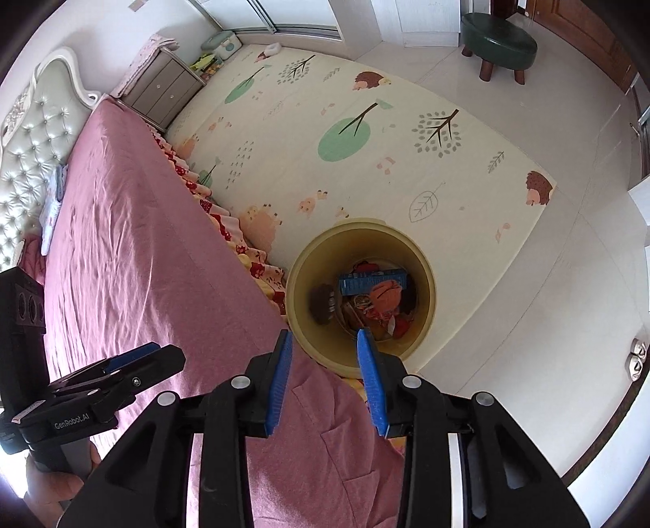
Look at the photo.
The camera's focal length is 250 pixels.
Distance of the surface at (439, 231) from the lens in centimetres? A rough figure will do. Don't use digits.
Sixty-five centimetres.
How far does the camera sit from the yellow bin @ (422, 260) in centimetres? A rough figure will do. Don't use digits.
Forty-one centimetres.
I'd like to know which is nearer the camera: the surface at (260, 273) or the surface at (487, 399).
The surface at (487, 399).
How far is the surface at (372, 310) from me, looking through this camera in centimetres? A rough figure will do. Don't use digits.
Sixty-four centimetres.
